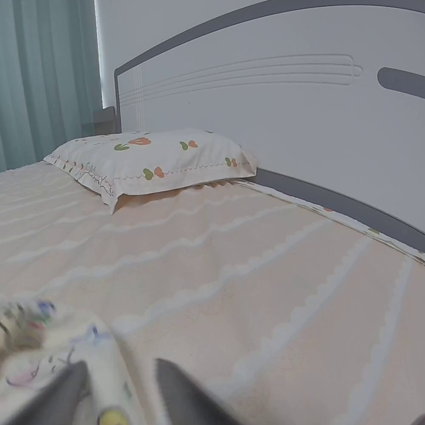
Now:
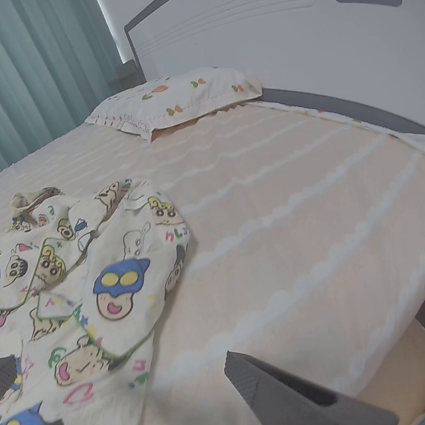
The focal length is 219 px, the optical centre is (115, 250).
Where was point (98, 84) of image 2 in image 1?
[71, 123]
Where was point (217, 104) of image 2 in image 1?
[206, 177]
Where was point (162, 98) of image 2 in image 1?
[141, 153]
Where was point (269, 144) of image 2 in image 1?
[290, 258]
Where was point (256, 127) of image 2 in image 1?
[262, 222]
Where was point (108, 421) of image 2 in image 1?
out of view
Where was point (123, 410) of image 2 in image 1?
out of view
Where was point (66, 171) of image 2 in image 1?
out of view
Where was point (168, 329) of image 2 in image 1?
out of view
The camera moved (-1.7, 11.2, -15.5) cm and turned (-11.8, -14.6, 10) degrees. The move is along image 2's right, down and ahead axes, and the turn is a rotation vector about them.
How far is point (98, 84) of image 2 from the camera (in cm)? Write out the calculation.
Match in image 1: (71, 123)
Lens distortion: too large to triangulate
Estimated depth ≈ 138.9 cm
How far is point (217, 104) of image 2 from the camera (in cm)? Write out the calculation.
Match in image 1: (206, 177)
Lens distortion: too large to triangulate
Estimated depth ≈ 49.3 cm
